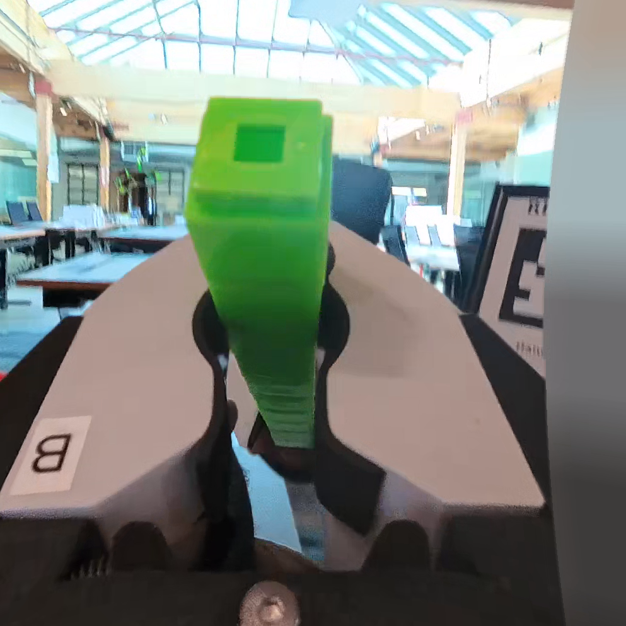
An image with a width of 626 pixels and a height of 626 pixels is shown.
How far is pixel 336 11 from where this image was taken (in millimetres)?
3693

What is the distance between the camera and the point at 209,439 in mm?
72

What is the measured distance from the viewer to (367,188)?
11.12 inches

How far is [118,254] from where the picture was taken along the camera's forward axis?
2.640 metres

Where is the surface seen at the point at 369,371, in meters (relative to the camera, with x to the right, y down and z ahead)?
(0.009, 0.009, 0.084)

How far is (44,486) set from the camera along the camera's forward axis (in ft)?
0.214

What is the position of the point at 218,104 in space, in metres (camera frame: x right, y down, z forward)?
(-0.015, -0.034, 0.078)

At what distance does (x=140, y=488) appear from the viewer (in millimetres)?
66

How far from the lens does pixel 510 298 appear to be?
78.6 cm

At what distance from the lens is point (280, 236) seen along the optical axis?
0.078 metres

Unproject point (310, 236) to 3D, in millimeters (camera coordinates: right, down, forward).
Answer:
(-1, -12, 78)

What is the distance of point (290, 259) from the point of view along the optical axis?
83 mm
